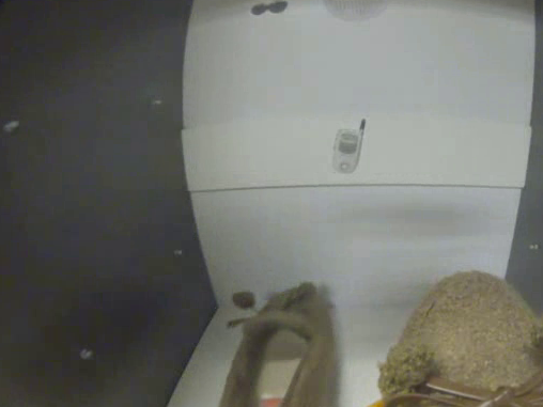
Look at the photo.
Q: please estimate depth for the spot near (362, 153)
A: It's about 32.2 centimetres away.
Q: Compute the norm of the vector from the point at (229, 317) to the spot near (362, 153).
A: Close to 25.3 centimetres.
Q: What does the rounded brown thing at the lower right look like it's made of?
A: It looks like a rough, grainy material, similar to cork or coarse fibre.
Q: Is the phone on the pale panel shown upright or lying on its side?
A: Upright, tilted slightly
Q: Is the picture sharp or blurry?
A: It's rather soft and blurry, especially around the brown object at the bottom centre.
